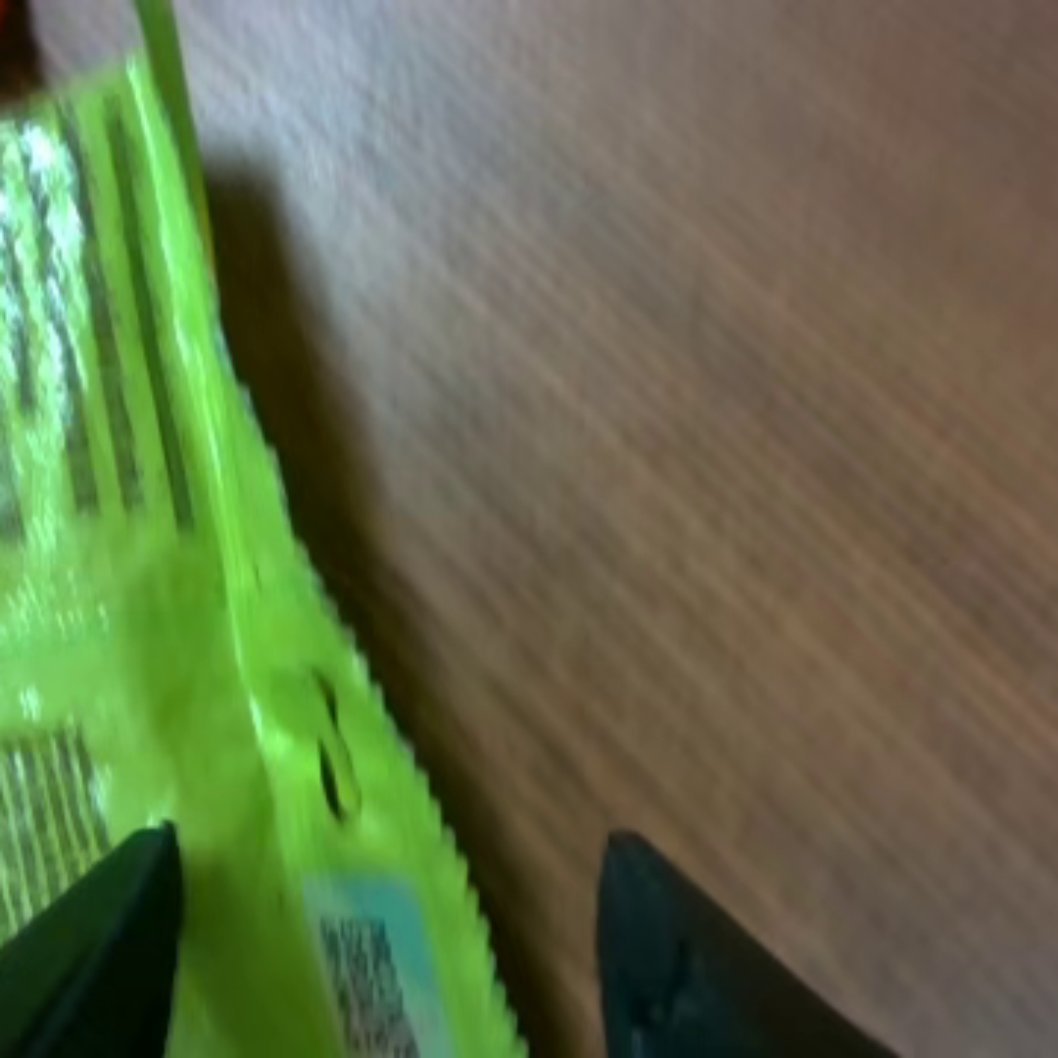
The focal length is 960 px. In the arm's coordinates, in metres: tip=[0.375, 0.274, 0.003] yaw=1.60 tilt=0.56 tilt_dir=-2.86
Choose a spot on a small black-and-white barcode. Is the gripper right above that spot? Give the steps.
Small black-and-white barcode: pixel (354, 938)
Spot straight below the gripper: (391, 867)
Error right in the image ≈ -0.003 m
Error up in the image ≈ -0.007 m
Image right, in the arm's axes = (cos(yaw), sin(yaw)) = (cos(1.60), sin(1.60)) = (-0.029, 1.000)
Image up, in the arm's axes = (-sin(yaw), cos(yaw)) = (-1.000, -0.029)
Move = error right × image right + error up × image up = -0.003 × (-0.029, 1.000) + (-0.007) × (-1.000, -0.029) = (0.007, -0.003) m
Goal = tip + move = (0.375, 0.274) + (0.007, -0.003) = (0.382, 0.271) m
Length of the move = √(0.007² + (-0.003)²) = 0.008 m
Lined up (within 0.02 m)? 0.008 < 0.02, so yes
